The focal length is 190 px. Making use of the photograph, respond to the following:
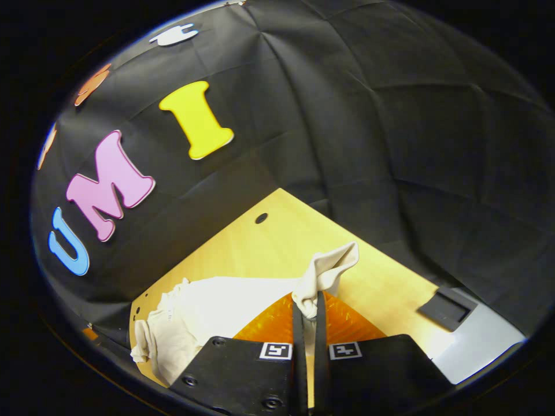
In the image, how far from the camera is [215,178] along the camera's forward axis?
633mm

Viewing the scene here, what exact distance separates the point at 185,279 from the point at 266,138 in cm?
63.8

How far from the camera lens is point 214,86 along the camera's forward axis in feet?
1.50

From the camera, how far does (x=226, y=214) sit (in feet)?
2.37

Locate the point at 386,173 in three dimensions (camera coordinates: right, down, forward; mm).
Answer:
(372, -142, 552)

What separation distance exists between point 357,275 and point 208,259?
0.50 meters

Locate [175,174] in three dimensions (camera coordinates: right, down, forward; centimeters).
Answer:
(-34.9, -12.7, 55.2)

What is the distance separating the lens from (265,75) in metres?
0.50

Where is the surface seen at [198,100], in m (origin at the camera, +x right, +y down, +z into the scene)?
(-0.272, -0.384, 0.459)

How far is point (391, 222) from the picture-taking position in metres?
0.66

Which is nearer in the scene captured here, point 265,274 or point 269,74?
point 265,274

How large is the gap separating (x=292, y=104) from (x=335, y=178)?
364 millimetres

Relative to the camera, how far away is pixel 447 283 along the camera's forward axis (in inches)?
20.69

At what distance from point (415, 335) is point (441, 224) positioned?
1.638ft

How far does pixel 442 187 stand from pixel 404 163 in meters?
0.15

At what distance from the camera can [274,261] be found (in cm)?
43.7

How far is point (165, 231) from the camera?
622 mm

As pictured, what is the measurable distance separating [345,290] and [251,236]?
1.256 feet

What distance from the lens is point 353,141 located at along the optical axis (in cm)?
55.4

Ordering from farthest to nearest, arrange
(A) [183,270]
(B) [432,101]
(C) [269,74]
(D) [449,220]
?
(A) [183,270]
(C) [269,74]
(D) [449,220]
(B) [432,101]

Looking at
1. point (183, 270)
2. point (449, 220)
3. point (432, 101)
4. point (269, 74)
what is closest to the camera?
point (432, 101)

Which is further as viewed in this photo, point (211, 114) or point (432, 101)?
point (211, 114)

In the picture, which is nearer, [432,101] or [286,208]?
[432,101]
